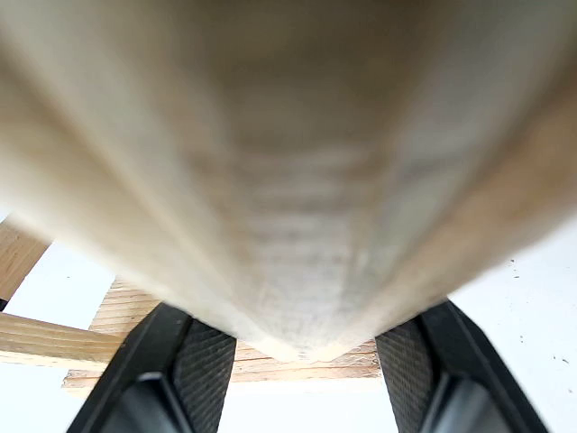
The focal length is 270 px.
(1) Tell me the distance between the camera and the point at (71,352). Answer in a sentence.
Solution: The distance from the camera to the point at (71,352) is 144 mm.
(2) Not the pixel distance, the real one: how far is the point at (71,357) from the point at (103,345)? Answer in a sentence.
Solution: The point at (71,357) and the point at (103,345) sit about 14 mm from each other.
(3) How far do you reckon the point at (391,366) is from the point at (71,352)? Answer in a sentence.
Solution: As the crow flies, the point at (391,366) to the point at (71,352) is 163 mm.
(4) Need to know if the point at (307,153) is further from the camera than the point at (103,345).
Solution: no
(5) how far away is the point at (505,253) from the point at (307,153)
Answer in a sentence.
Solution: The 3D distance between the point at (307,153) and the point at (505,253) comes to 46 mm.
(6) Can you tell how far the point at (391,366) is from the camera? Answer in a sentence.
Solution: Looking through the camera, the point at (391,366) is about 77 mm away.
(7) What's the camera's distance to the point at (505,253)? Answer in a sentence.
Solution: From the lens, the point at (505,253) is about 55 mm away.
